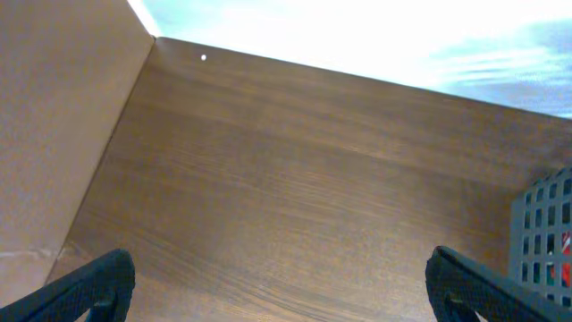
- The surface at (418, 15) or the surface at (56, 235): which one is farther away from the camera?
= surface at (56, 235)
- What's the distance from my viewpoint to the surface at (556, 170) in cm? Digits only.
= 47.5
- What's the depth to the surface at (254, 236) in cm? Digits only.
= 45.8
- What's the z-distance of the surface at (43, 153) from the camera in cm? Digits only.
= 39.6
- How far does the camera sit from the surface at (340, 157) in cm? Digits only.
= 49.3
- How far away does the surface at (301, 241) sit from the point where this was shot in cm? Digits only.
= 45.4
